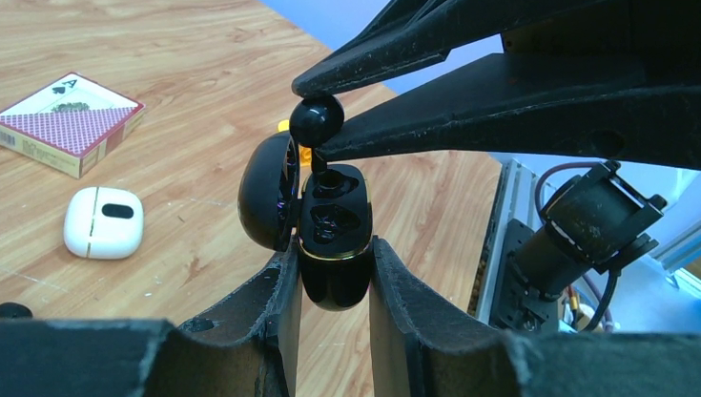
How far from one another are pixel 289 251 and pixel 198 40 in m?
0.487

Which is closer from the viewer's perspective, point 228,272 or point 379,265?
point 379,265

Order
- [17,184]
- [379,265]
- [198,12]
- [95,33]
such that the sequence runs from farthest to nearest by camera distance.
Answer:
[198,12], [95,33], [17,184], [379,265]

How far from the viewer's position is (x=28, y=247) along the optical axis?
24.6cm

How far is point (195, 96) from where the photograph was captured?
17.06 inches

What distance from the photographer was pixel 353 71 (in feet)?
0.369

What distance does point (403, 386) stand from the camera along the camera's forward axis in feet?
0.234

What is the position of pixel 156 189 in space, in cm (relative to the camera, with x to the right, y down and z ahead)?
(-15.3, -0.7, 32.2)

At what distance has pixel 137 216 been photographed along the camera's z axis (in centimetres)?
27.1

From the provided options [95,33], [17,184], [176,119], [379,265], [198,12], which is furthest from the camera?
[198,12]

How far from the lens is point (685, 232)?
65.7 cm

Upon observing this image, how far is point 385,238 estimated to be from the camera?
411mm

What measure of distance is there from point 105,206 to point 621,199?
1.335 ft

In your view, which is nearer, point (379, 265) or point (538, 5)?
point (538, 5)

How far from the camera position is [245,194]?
0.371 ft

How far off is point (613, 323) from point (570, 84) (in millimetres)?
473

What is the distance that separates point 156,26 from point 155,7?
0.179 feet

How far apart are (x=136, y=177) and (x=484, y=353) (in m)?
0.337

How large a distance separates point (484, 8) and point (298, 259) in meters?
0.080

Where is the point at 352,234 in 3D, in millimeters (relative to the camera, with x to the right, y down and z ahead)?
(0, 10, 120)

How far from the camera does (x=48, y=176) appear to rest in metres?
0.286

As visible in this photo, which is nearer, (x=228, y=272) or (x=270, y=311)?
(x=270, y=311)

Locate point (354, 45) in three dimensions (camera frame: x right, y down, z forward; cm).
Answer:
(0.1, -4.6, 12.5)
